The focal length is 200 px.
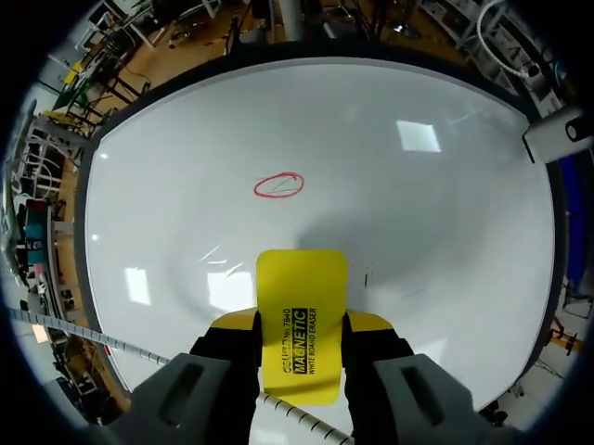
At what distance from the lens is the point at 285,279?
94 mm

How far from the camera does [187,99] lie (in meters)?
0.175

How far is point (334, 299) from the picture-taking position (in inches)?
3.63

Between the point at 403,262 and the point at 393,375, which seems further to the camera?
the point at 403,262

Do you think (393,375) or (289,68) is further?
(289,68)

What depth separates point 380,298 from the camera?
0.486 ft

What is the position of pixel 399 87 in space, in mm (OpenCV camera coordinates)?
(107, -152, 153)

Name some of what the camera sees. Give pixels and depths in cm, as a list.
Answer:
- eraser (298,307): 9.2 cm

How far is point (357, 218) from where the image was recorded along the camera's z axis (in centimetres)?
15.3

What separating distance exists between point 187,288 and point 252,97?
0.205 meters

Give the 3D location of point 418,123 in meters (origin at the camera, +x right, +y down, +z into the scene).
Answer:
(0.116, -0.103, 0.151)

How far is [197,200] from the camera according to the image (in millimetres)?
166

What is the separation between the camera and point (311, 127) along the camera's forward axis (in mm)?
159

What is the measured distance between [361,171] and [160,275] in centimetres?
22.8

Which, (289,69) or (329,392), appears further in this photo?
(289,69)

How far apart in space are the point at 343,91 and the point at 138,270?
30.4cm

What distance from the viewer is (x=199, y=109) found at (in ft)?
0.563

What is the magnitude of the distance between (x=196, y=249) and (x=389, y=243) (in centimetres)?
17.2
